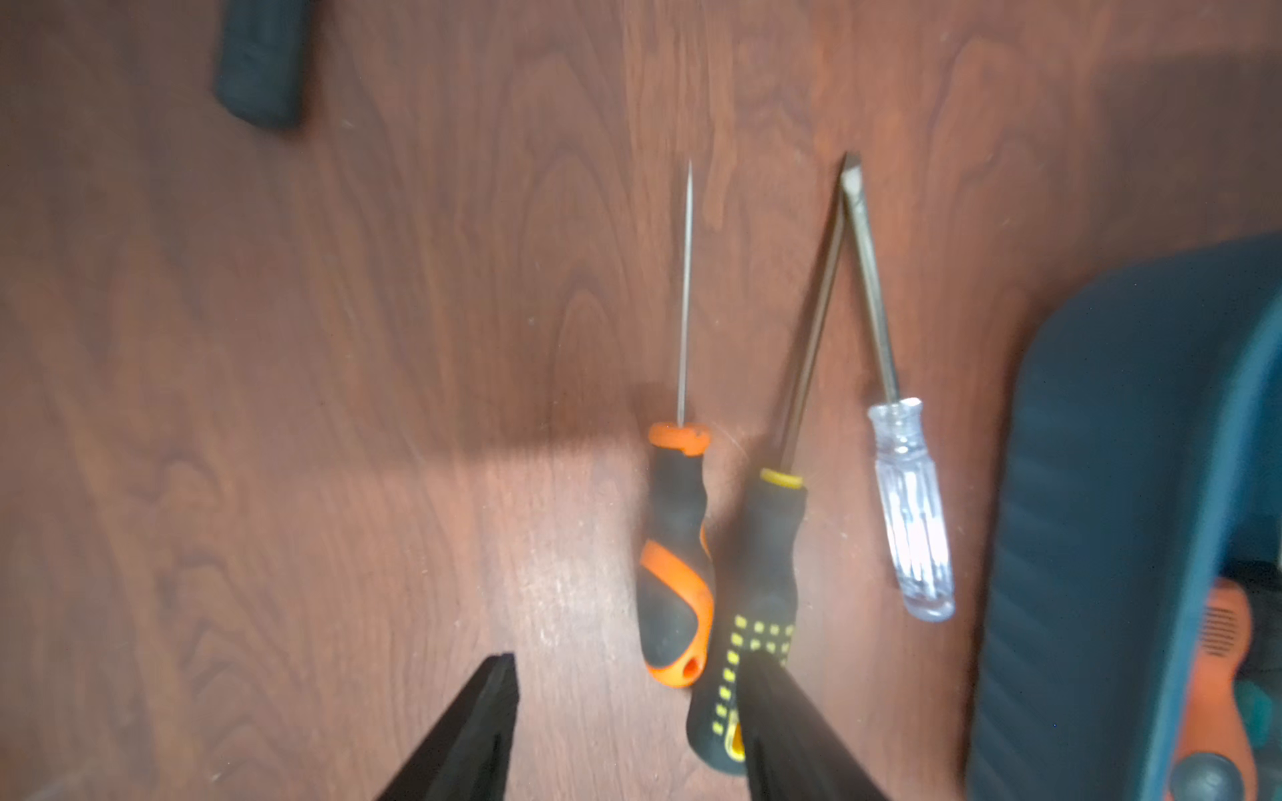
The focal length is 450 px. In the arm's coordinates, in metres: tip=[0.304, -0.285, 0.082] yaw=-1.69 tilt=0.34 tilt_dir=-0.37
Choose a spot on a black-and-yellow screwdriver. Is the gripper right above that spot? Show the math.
Black-and-yellow screwdriver: pixel (756, 589)
Where the gripper would land: (618, 523)
Offset right in the image ~ 0.044 m
Offset up in the image ~ -0.015 m
Image right, in the arm's axes = (cos(yaw), sin(yaw)) = (cos(-1.69), sin(-1.69)) = (-0.119, -0.993)
Image up, in the arm's axes = (-sin(yaw), cos(yaw)) = (0.993, -0.119)
Move = offset right * image right + offset up * image up = 0.044 * (-0.119, -0.993) + (-0.015) * (0.993, -0.119) = (-0.020, -0.042) m
Target = tip + move = (0.304, -0.285) + (-0.020, -0.042) = (0.284, -0.327) m
Length of the move = sqrt((-0.020)**2 + (-0.042)**2) = 0.047 m
Lined up (within 0.02 m)? 0.047 >= 0.02, so no
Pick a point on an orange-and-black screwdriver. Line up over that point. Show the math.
Orange-and-black screwdriver: pixel (678, 554)
Where the gripper would land: (618, 523)
Offset right in the image ~ 0.017 m
Offset up in the image ~ -0.003 m
Image right, in the arm's axes = (cos(yaw), sin(yaw)) = (cos(-1.69), sin(-1.69)) = (-0.119, -0.993)
Image up, in the arm's axes = (-sin(yaw), cos(yaw)) = (0.993, -0.119)
Move = offset right * image right + offset up * image up = 0.017 * (-0.119, -0.993) + (-0.003) * (0.993, -0.119) = (-0.005, -0.017) m
Target = tip + move = (0.304, -0.285) + (-0.005, -0.017) = (0.299, -0.302) m
Length of the move = sqrt((-0.005)**2 + (-0.017)**2) = 0.018 m
Lined up before the move (within 0.02 m)? 0.018 < 0.02, so yes
